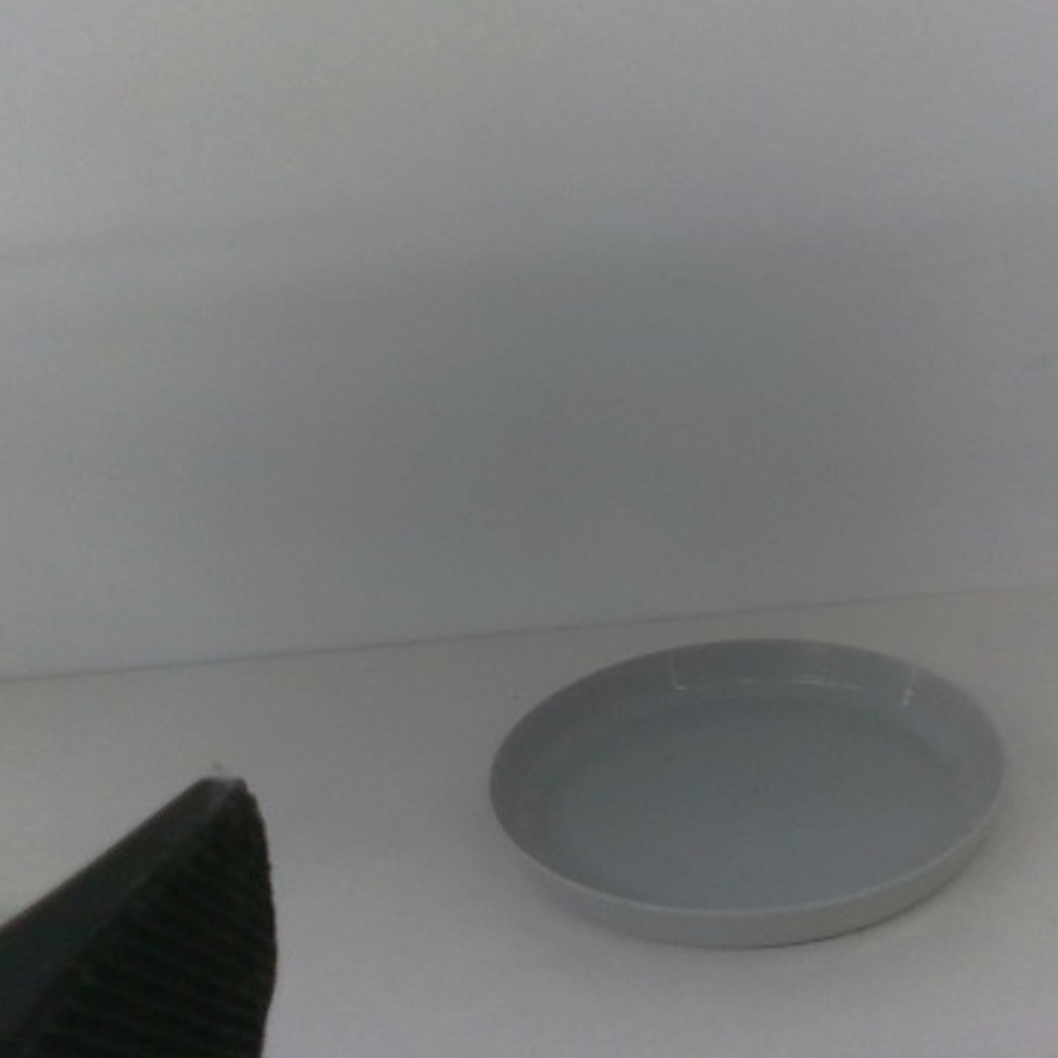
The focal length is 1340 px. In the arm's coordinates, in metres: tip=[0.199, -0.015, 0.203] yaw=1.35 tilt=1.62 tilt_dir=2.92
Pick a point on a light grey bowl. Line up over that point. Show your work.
Light grey bowl: pixel (747, 789)
Going straight down, the gripper lands: below the picture
Error right in the picture ≈ 0.025 m
Error up in the picture ≈ 0.350 m
Picture right, in the arm's axes = (cos(yaw), sin(yaw)) = (cos(1.35), sin(1.35)) = (0.219, 0.976)
Picture up, in the arm's axes = (-sin(yaw), cos(yaw)) = (-0.976, 0.219)
Move = error right × picture right + error up × picture up = 0.025 × (0.219, 0.976) + 0.350 × (-0.976, 0.219) = (-0.336, 0.101) m
Target = tip + move = (0.199, -0.015) + (-0.336, 0.101) = (-0.137, 0.086) m
Distance to move = √((-0.336)² + 0.101²) = 0.351 m
Lined up before moving (within 0.02 m)? 0.351 ≥ 0.02, so no
